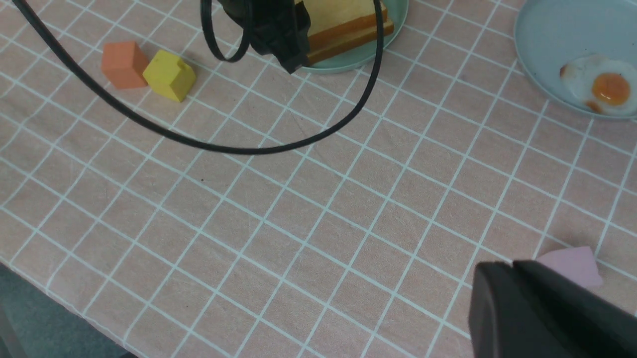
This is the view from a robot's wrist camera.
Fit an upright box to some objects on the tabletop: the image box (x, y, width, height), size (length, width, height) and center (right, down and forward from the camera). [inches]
1. yellow block: [143, 50, 53, 52], [1.5, 1.5, 1.4], [-6.3, -4.3, 19.6] in
2. orange block: [101, 41, 48, 49], [1.6, 1.4, 1.5], [-8.3, -4.9, 20.0] in

